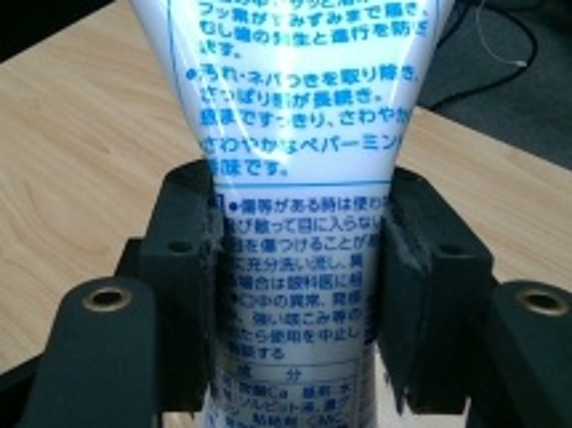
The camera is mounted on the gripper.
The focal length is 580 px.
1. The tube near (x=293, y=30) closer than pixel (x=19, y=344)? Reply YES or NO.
YES
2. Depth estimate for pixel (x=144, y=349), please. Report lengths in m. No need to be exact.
About 0.06 m from the camera.
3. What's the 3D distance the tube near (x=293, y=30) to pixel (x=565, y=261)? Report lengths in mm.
Around 304 mm, point to point.
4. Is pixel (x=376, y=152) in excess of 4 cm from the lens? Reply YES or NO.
YES
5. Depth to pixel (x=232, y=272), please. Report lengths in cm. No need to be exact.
Roughly 9 cm from the viewpoint.
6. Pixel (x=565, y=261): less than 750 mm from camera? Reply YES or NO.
YES
